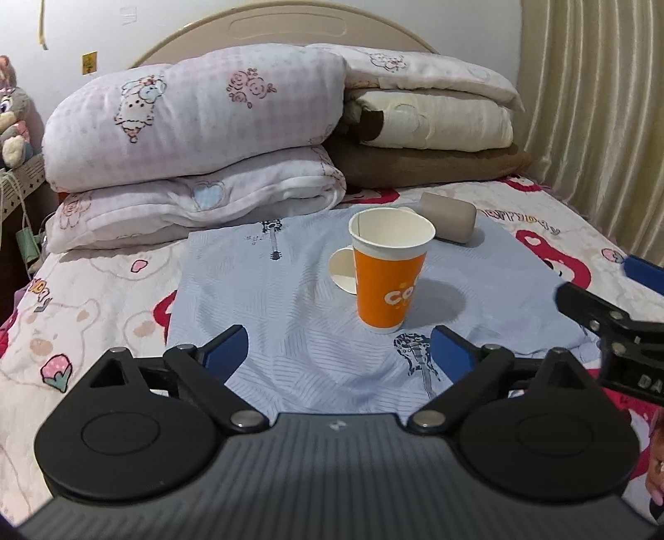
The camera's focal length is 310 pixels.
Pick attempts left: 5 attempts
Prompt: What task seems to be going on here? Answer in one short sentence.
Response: It looks like a gripper is being used to handle the cups on the bed, though the exact goal isn't clear.

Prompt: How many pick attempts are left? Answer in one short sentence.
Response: There are 5 attempts left.

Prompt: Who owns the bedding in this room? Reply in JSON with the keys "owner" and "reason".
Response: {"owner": null, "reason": "The photo can't show who owns the bedding."}

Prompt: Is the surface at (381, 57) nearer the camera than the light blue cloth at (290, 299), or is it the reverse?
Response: Closer: the light blue cloth at (290, 299)

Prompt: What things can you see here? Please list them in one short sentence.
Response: I can see paper cups, a light blue cloth, a bed with folded quilts and pillows, a curtain, a plush toy and black gripper parts.

